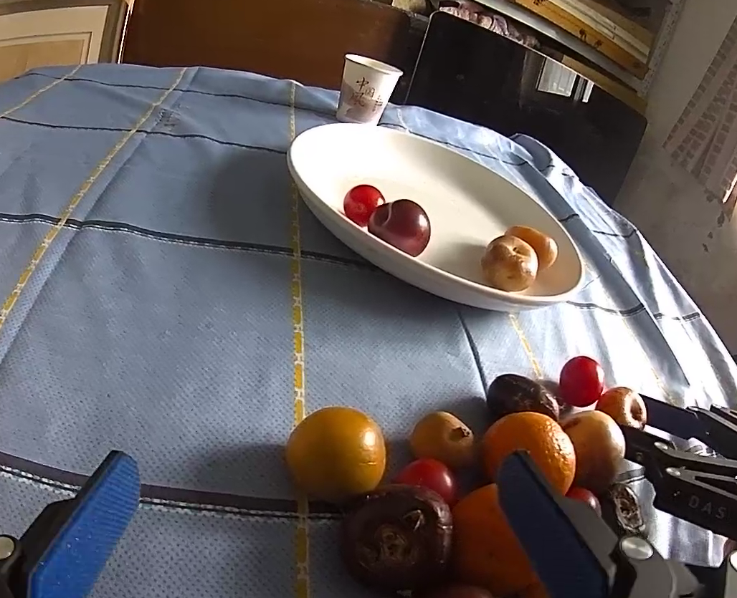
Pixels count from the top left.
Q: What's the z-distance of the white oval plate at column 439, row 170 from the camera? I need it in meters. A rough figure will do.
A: ~0.44 m
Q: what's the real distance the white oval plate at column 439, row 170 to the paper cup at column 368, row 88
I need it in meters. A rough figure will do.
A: ~0.15 m
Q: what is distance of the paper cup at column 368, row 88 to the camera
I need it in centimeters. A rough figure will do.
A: ~49 cm
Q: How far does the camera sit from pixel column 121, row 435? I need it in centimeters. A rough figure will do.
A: ~15 cm
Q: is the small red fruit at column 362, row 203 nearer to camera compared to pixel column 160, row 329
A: No
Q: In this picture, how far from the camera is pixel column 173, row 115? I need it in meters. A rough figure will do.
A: ~0.40 m
